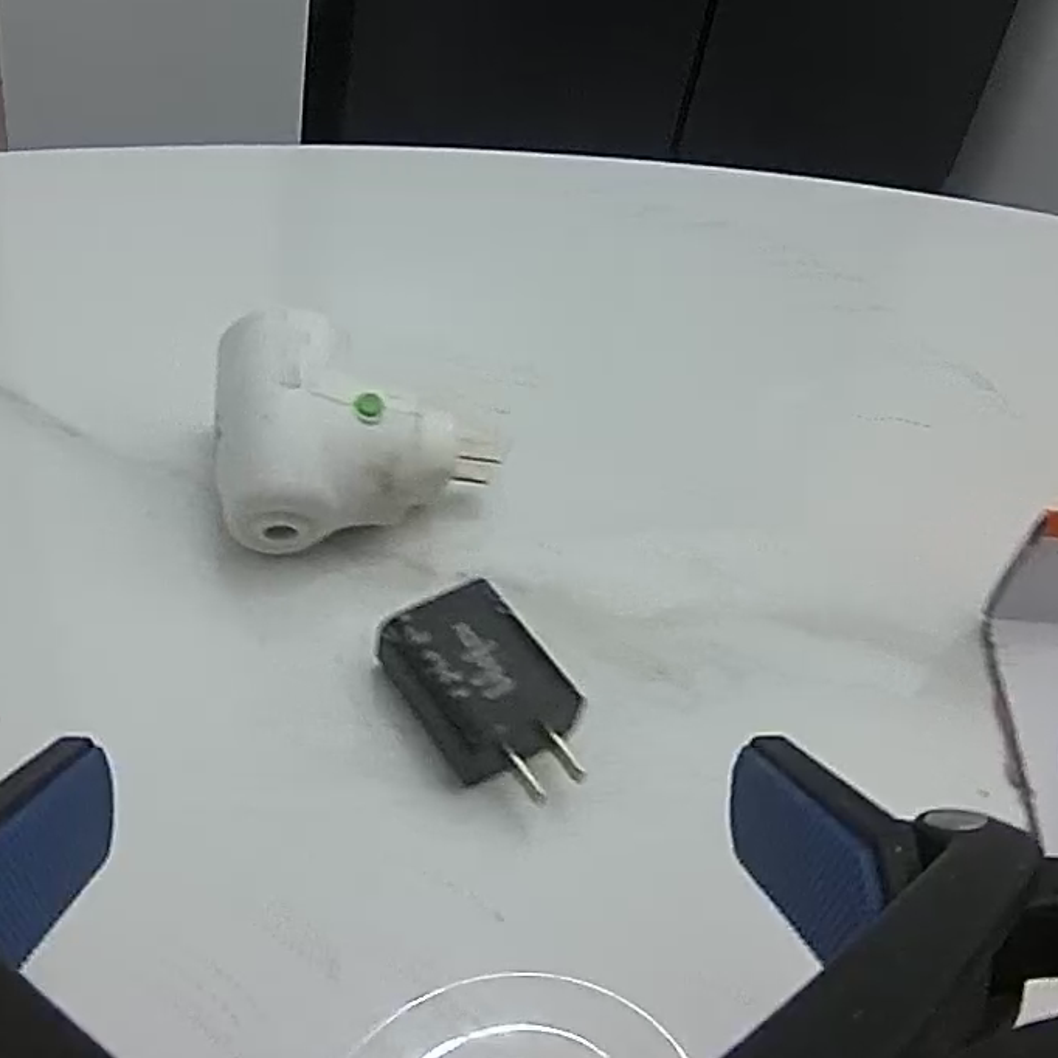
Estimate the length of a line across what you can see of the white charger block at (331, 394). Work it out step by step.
True span: about 6.2 cm
Endpoints: (305, 311), (373, 524)
Span in the image = sqrt((373 - 305)^2 + (524 - 311)^2) = 224 px
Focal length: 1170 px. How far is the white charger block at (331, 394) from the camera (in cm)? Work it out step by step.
Depth = focal length * true span / span in the image = 1170 * 6.2 / 224 = 32.4 cm
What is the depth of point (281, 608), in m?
0.319
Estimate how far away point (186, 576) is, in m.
0.323
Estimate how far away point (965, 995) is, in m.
0.075
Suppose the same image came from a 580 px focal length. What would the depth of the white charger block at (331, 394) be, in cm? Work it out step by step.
Depth = focal length * true span / span in the image = 580 * 6.2 / 224 = 16.1 cm
